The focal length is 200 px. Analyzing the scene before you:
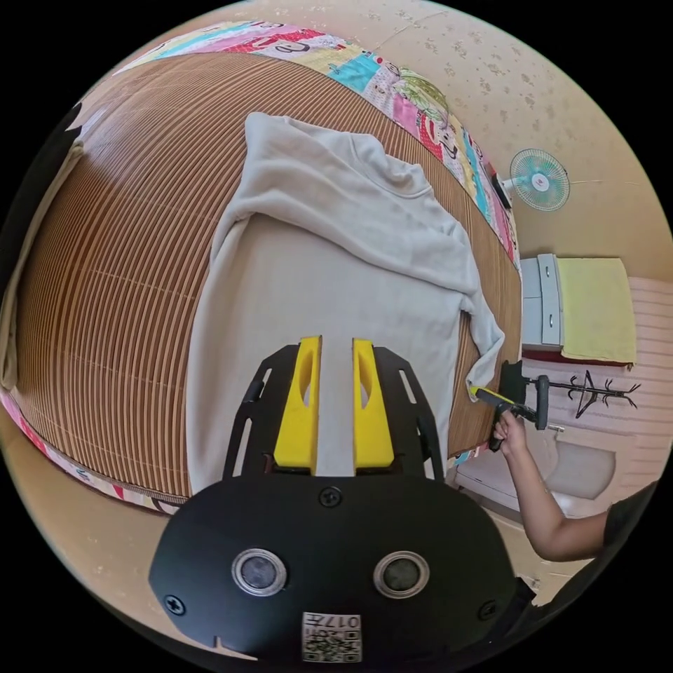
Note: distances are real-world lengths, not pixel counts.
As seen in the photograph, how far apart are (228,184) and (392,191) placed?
279mm

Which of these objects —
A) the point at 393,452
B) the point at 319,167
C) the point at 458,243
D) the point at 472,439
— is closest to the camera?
the point at 393,452

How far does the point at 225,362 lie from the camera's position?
0.191m

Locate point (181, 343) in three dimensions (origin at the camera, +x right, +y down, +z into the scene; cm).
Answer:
(-16.4, 0.0, 16.6)

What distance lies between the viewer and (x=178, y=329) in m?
0.164

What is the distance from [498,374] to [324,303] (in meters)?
0.722

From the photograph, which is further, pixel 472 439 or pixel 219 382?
pixel 472 439

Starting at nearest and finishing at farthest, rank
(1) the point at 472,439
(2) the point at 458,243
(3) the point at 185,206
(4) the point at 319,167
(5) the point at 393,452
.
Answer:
(5) the point at 393,452, (3) the point at 185,206, (4) the point at 319,167, (2) the point at 458,243, (1) the point at 472,439

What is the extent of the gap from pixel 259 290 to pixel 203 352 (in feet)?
0.302

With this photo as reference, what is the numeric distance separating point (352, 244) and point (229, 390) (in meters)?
0.245

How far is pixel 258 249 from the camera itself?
203 millimetres

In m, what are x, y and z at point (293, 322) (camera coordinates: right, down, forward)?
(-0.055, -0.025, 0.232)

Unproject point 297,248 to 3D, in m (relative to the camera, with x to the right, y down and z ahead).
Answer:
(-0.053, -0.119, 0.229)

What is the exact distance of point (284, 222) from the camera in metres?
0.216

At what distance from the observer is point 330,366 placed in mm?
259

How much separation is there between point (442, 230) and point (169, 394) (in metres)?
0.549

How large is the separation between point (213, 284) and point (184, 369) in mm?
95

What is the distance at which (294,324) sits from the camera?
0.233 metres

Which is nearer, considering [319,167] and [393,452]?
[393,452]

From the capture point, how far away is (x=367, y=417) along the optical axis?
0.248ft

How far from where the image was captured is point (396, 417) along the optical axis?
0.249 ft

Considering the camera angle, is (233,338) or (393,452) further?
(233,338)

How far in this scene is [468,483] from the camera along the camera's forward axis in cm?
177.6
